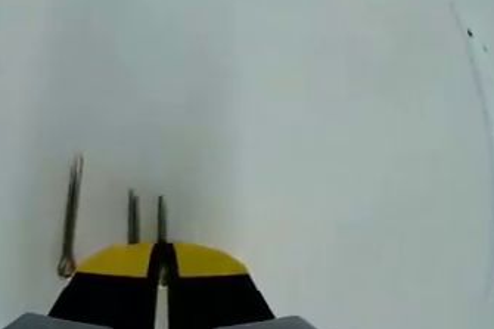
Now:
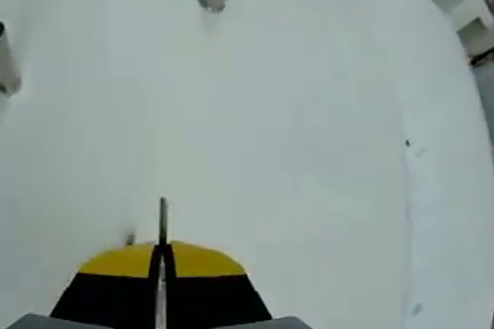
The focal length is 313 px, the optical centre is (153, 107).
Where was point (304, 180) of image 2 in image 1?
[345, 72]
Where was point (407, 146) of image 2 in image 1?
[470, 37]
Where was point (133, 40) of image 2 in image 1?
out of view
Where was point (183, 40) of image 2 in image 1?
out of view
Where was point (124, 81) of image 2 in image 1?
out of view
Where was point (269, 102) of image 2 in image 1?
out of view
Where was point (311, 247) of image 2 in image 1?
[370, 169]
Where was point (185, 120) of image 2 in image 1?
[153, 0]
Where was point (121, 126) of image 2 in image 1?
[65, 19]
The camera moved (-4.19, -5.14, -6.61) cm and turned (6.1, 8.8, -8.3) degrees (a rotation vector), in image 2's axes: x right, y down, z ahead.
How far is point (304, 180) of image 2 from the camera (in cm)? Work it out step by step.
Match in image 1: (345, 72)
Lens distortion: too large to triangulate
Depth by eye ≈ 24.3 cm
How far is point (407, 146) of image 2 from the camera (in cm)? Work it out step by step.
Match in image 1: (470, 37)
Lens distortion: too large to triangulate
Depth by eye ≈ 30.8 cm
